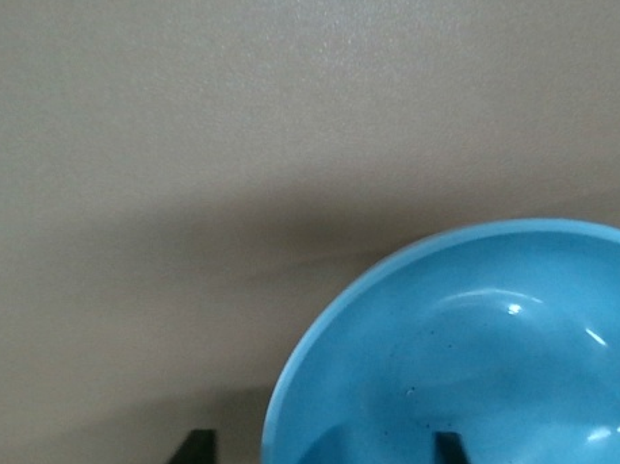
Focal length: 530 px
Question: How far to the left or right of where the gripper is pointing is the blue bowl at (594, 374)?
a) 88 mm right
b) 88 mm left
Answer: a)

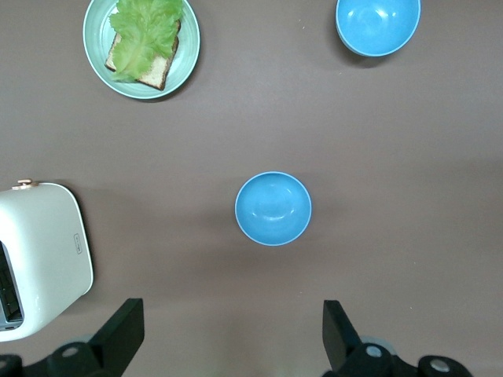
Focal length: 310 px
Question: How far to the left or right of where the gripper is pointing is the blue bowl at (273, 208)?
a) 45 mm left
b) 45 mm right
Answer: b)

